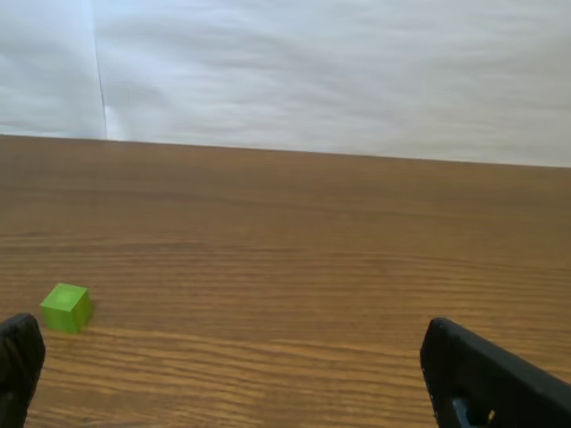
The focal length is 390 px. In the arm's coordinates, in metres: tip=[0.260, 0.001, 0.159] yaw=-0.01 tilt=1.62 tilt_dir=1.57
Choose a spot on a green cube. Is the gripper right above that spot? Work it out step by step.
Green cube: at (67, 304)
Where the gripper would land: below the image
Offset right in the image ≈ -0.132 m
Offset up in the image ≈ 0.143 m
Image right, in the arm's axes = (cos(yaw), sin(yaw)) = (cos(-0.01), sin(-0.01)) = (1.000, -0.010)
Image up, in the arm's axes = (-sin(yaw), cos(yaw)) = (0.010, 1.000)
Move = offset right × image right + offset up × image up = -0.132 × (1.000, -0.010) + 0.143 × (0.010, 1.000) = (-0.131, 0.144) m
Goal = tip + move = (0.260, 0.001) + (-0.131, 0.144) = (0.129, 0.145) m
Length of the move = √((-0.131)² + 0.144²) = 0.195 m
Lined up (within 0.02 m)? 0.195 ≥ 0.02, so no
